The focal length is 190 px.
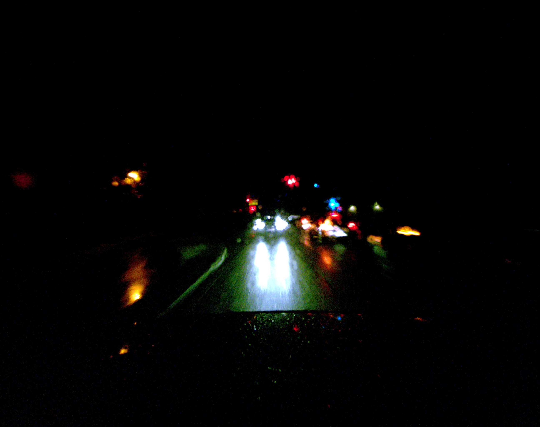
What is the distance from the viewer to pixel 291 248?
929 cm

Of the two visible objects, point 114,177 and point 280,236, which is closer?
point 280,236

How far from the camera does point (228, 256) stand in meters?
7.83

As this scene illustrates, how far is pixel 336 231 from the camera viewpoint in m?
9.10

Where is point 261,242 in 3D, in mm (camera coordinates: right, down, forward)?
(-577, 1620, 11352)

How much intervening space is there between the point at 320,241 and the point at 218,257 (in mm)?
5148

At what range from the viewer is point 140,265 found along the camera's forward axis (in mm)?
6485

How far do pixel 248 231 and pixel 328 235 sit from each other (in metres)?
11.3

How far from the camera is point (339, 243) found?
9045 mm

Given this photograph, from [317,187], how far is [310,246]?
1899 cm

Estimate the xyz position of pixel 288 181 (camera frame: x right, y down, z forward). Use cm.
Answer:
(247, -482, 2650)

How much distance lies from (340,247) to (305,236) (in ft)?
15.2

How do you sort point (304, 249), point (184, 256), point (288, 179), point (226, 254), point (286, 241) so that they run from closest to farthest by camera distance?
point (184, 256)
point (226, 254)
point (304, 249)
point (286, 241)
point (288, 179)

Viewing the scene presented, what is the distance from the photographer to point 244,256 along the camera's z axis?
777 centimetres

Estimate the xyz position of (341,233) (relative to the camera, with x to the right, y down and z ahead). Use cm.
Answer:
(335, 84, 909)

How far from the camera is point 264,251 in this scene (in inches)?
339

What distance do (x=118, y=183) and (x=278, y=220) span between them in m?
82.0

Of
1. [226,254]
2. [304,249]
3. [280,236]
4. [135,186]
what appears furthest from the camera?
[135,186]

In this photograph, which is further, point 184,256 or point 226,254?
point 226,254

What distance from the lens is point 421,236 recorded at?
10.5ft

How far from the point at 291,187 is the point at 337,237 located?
719 inches

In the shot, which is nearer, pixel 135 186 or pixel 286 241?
pixel 286 241

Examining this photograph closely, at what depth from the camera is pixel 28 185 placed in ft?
62.8
